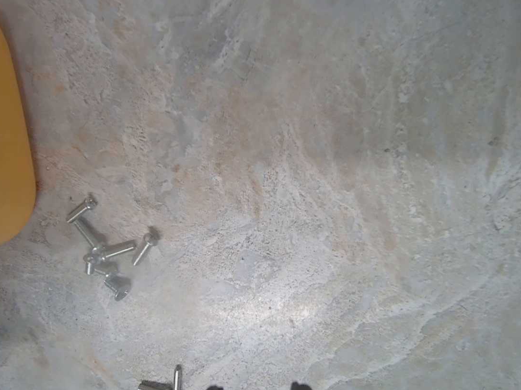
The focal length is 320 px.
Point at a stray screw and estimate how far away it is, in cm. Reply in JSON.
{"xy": [90, 204], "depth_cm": 20.8}
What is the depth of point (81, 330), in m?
0.233
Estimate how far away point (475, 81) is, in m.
0.174
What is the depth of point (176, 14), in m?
0.183
